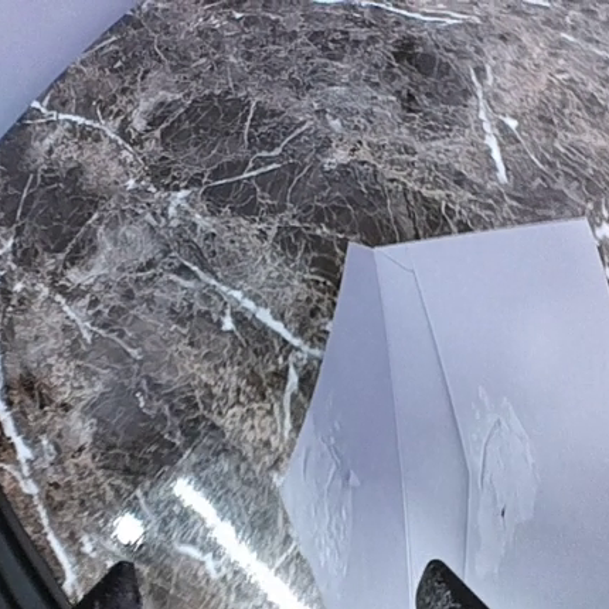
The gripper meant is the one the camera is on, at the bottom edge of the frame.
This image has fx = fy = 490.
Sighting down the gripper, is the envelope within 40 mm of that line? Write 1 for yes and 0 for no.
0
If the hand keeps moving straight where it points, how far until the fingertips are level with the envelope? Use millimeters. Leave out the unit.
94
